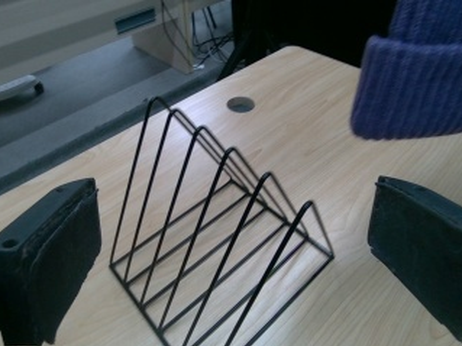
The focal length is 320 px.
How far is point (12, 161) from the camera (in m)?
1.359
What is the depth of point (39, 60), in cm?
126.1
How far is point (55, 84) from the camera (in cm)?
178.7
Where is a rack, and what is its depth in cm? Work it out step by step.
Pixel: (217, 235)
Edge pixels: (125, 194), (286, 307)
Size in the image = sqrt((286 - 125)**2 + (307 - 194)**2) = 197 px
Real size ~ 24.1 cm
Distance from the camera = focal length * real size / size in the image = 320 * 24.1 / 197 = 39.1 cm
